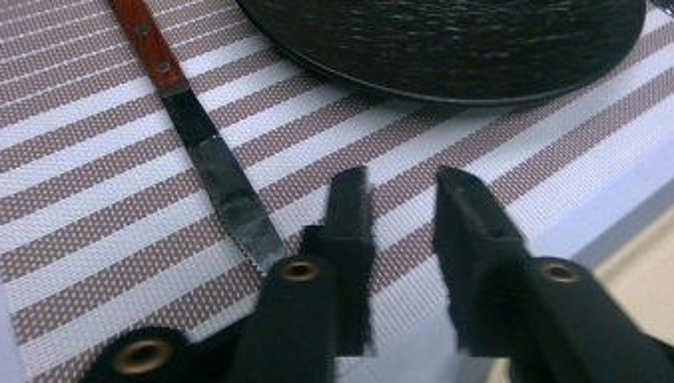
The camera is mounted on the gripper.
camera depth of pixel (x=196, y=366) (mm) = 63
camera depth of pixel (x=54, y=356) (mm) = 135
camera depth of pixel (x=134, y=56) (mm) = 199
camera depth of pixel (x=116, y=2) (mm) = 212
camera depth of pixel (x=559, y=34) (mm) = 195
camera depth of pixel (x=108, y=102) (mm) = 186
